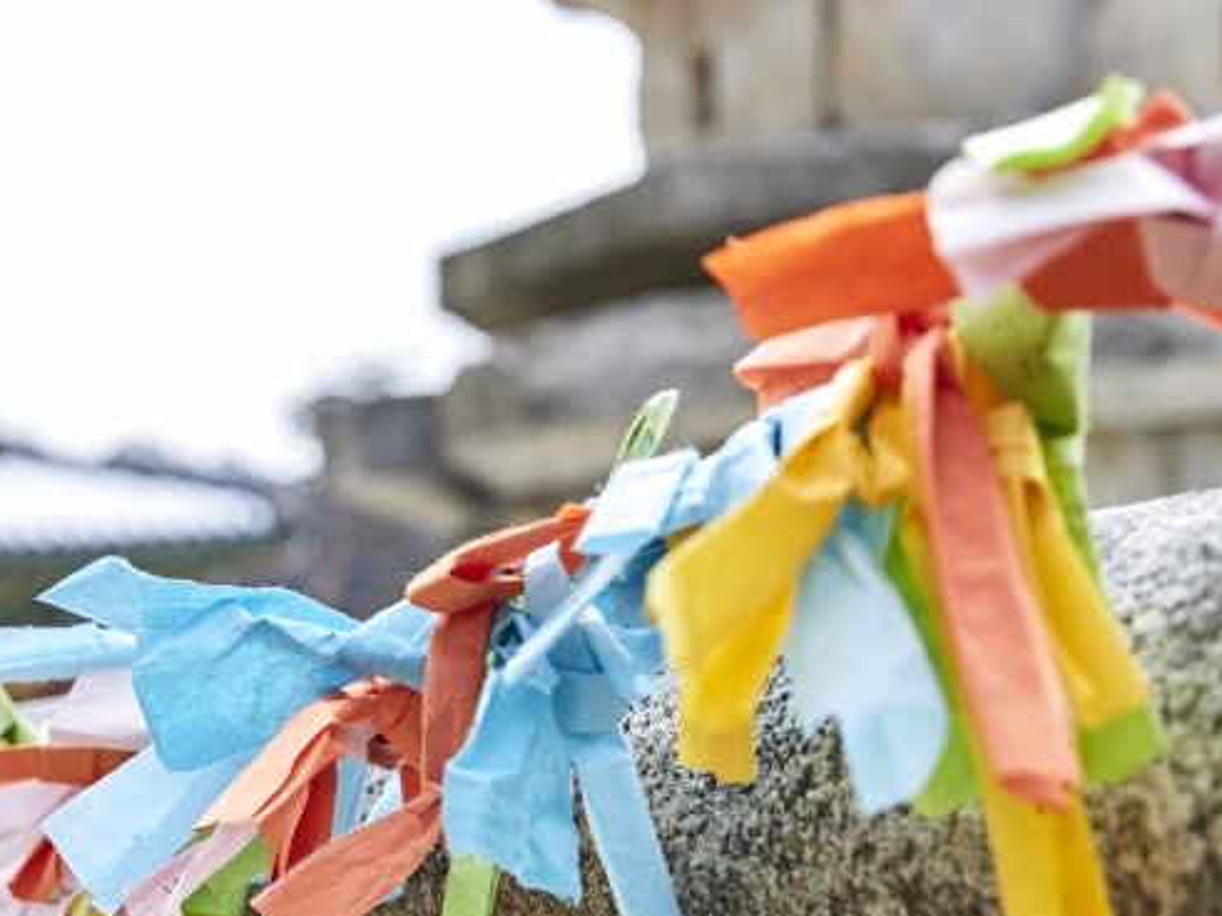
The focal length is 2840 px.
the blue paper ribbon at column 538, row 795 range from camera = 822 millimetres.
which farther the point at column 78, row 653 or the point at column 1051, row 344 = The point at column 78, row 653.
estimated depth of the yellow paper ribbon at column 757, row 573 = 772 millimetres.
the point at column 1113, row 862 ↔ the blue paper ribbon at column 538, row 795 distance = 160 millimetres.
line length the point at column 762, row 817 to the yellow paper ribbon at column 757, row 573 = 95 millimetres.
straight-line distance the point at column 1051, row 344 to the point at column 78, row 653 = 347 millimetres.
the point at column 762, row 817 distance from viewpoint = 839 millimetres.
